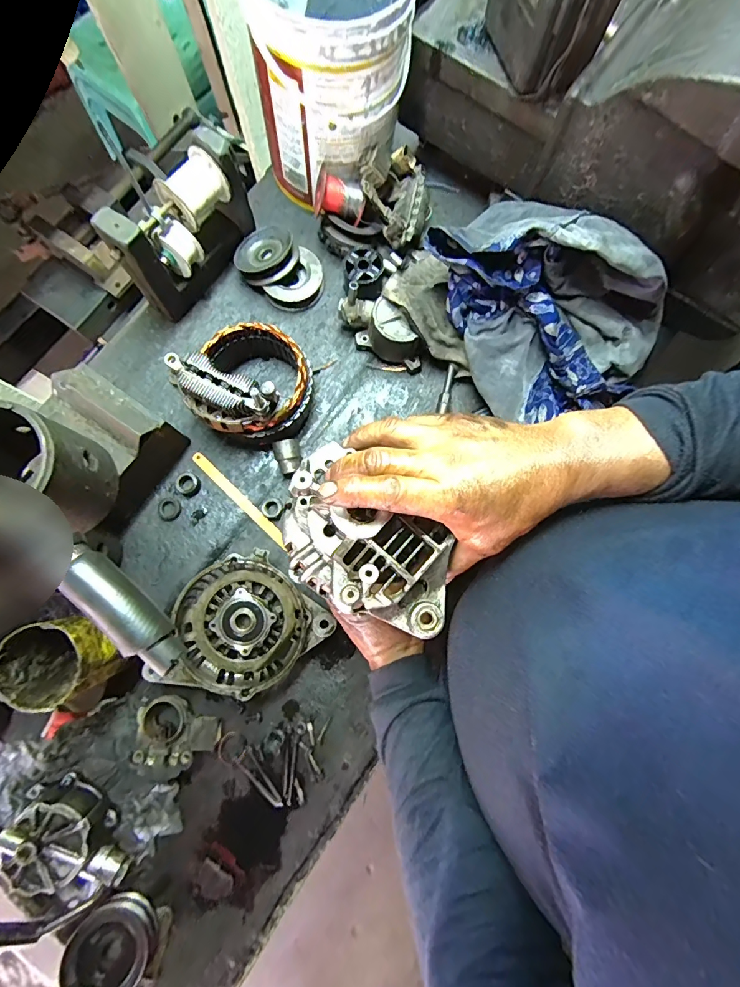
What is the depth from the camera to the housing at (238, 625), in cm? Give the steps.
Edges: (142, 677), (267, 552)
Physical size across the line of sight ≈ 19.6 cm
Size in pixels = √((267 − 142)² + (677 − 552)²) = 177 px
Focal length ≈ 410 px
Distance = focal length × physical size ÷ size in pixels = 410 × 19.6 ÷ 177 = 45.4 cm
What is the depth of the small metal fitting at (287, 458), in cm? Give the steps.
Edges: (287, 438), (287, 478)
Physical size across the line of sight ≈ 4.7 cm
Size in pixels = 478 − 438 = 40 px
Distance = focal length × physical size ÷ size in pixels = 410 × 4.7 ÷ 40 = 48.2 cm
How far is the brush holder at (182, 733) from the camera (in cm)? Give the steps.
Edges: (136, 733), (221, 733)
Physical size across the line of sight ≈ 9.3 cm
Size in pixels = 221 − 136 = 85 px
Distance = focal length × physical size ÷ size in pixels = 410 × 9.3 ÷ 85 = 44.9 cm
